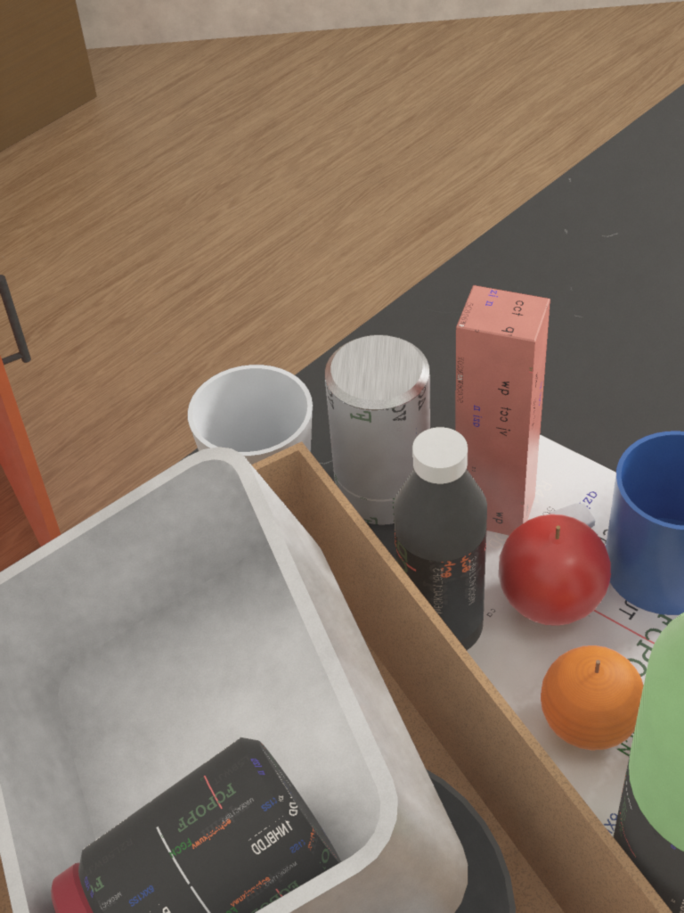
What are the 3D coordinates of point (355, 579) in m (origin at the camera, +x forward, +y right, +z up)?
(0.827, 0.008, -0.075)

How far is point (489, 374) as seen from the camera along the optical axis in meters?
0.810

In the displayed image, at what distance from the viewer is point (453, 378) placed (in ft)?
3.343

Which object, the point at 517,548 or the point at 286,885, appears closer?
the point at 286,885

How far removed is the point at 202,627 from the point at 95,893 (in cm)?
19.7

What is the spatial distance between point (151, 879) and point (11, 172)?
2.306m

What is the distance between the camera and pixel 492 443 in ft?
2.802

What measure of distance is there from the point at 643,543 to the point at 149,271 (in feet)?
5.822

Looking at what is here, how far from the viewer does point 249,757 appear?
0.614 metres

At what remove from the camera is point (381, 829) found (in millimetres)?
560

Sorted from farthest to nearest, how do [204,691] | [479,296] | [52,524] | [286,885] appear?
1. [52,524]
2. [479,296]
3. [204,691]
4. [286,885]

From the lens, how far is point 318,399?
1.012m

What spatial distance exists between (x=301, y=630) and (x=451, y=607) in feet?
0.389

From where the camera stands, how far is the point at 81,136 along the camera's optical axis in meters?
2.766

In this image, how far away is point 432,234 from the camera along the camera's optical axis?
2.499 meters

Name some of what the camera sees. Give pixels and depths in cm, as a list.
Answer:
- box (501,398): 82.2 cm

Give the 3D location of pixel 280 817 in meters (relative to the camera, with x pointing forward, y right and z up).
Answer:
(0.596, -0.027, -0.157)
